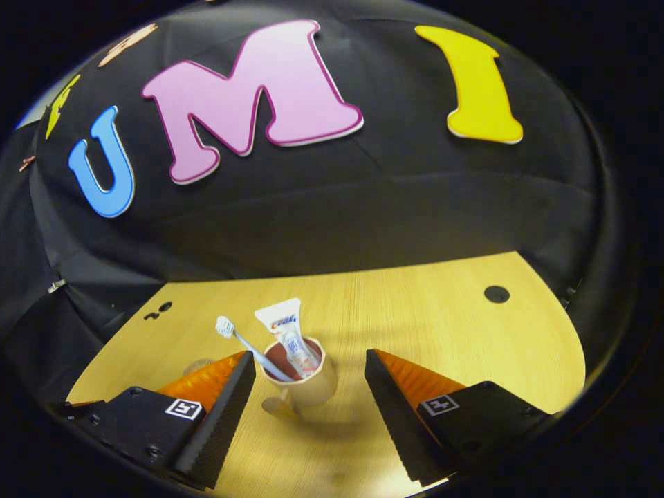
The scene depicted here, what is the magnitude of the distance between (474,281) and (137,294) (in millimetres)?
1026

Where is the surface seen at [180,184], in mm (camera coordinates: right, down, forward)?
(-282, -144, 336)

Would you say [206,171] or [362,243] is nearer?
[206,171]

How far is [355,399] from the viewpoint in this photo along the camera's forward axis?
0.224m

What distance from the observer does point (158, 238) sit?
435mm

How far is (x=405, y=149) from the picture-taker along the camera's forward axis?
12.24 inches

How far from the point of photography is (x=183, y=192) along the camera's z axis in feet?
1.146

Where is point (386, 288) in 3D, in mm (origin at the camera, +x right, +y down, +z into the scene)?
(110, 88, 426)

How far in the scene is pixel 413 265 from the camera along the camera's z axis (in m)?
0.472

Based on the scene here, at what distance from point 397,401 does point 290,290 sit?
1.407 ft

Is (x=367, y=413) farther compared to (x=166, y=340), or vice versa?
(x=166, y=340)

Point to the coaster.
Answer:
(200, 362)

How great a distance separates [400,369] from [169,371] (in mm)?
438

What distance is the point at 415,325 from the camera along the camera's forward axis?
1.059 ft

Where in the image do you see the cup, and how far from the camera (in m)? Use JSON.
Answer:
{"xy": [306, 385], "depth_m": 0.190}

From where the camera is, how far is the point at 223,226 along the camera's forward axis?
41.2cm

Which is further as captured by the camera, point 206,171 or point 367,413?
point 206,171

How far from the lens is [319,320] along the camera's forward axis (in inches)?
15.05

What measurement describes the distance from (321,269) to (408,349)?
10.98 inches
